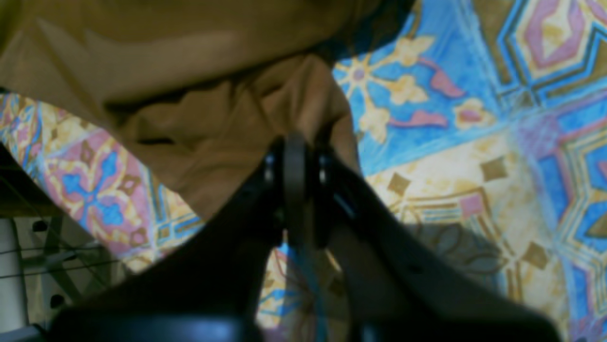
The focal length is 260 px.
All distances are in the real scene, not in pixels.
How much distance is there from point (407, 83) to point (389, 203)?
0.188ft

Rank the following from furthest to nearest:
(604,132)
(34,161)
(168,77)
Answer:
(34,161)
(168,77)
(604,132)

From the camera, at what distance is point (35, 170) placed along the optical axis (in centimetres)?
20.2

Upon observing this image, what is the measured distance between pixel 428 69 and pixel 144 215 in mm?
186

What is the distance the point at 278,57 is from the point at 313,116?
0.039m

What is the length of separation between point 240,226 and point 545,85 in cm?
13.3

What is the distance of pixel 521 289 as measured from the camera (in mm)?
109

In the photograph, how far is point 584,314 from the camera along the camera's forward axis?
102 mm

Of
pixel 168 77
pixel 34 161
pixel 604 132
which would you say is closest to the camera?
pixel 604 132

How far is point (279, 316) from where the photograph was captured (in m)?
0.139

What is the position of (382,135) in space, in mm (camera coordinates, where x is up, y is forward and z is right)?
(17, 126, 38)

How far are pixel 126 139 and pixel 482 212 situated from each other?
191mm

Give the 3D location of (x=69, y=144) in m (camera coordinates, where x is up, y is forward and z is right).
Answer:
(0.020, 0.191, -0.173)

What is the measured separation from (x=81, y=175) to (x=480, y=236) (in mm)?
251

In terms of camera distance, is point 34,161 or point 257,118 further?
point 34,161

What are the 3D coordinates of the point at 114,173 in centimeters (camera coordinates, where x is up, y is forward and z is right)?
(-0.1, 17.7, -13.0)

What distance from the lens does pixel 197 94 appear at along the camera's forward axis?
14.0cm

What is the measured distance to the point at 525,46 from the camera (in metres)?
0.108

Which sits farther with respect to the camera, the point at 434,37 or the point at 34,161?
the point at 34,161

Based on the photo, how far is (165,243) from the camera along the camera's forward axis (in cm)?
16.5

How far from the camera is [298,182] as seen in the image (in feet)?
0.295

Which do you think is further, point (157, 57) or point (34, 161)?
point (34, 161)

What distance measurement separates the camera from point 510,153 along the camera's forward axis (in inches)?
4.34
